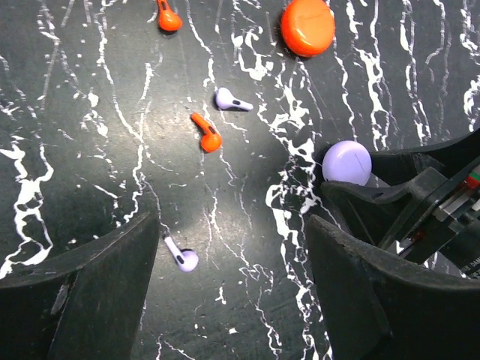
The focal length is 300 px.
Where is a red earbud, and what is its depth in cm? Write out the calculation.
Pixel: (208, 132)
Opposite edges: (202, 116), (213, 151)
Size in the image = sqrt((213 - 202)**2 + (151 - 116)**2) = 37 px
Actual size ~ 2.8 cm
Distance = focal length * actual size / size in the image = 300 * 2.8 / 37 = 22.7 cm
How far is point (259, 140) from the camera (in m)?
0.26
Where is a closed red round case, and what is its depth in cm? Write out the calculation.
Pixel: (308, 26)
Opposite edges: (280, 28), (334, 28)
Size in the image = 334 - 280 = 54 px
Actual size ~ 4.8 cm
Distance = focal length * actual size / size in the image = 300 * 4.8 / 54 = 26.7 cm
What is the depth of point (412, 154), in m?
0.24
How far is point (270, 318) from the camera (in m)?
0.27
